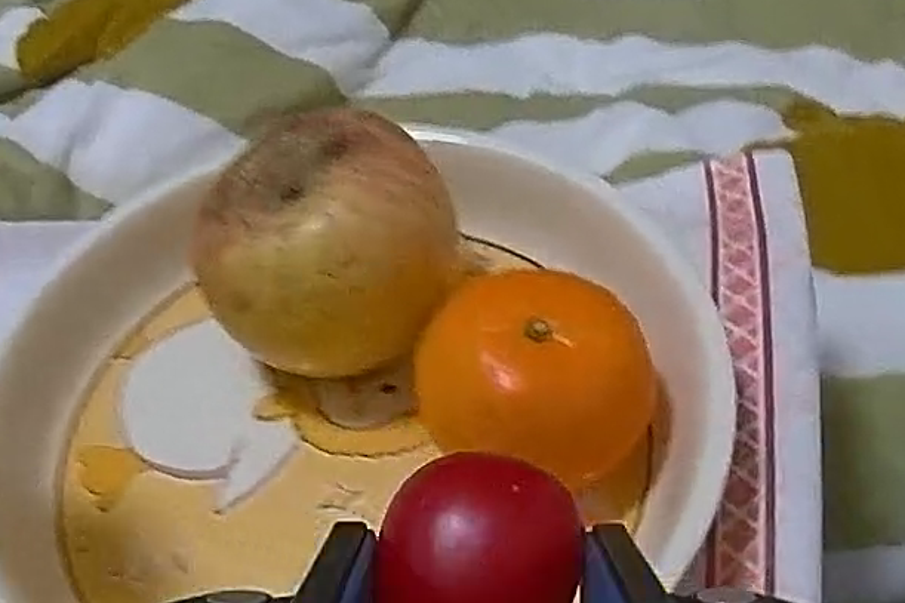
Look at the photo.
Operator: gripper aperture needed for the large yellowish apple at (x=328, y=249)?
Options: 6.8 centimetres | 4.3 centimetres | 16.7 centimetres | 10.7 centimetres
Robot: 6.8 centimetres
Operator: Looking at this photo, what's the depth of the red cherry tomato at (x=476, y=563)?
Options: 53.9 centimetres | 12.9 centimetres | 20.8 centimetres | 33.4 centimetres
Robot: 12.9 centimetres
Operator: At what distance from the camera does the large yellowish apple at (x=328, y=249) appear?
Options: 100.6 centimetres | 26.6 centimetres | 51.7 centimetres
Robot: 26.6 centimetres
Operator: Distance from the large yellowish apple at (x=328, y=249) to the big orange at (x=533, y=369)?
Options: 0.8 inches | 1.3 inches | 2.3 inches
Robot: 2.3 inches
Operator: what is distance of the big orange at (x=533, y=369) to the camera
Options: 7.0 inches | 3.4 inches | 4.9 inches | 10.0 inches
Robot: 10.0 inches
